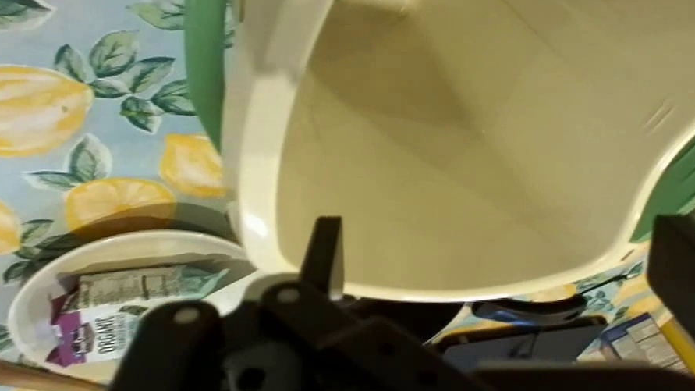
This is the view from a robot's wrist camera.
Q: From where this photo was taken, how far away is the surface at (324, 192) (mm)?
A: 288 millimetres
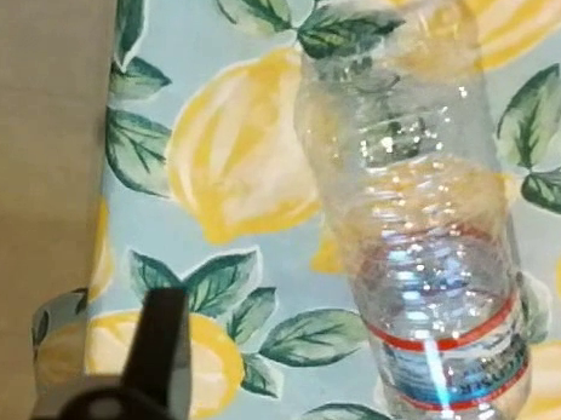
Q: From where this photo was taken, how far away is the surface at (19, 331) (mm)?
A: 1445 millimetres
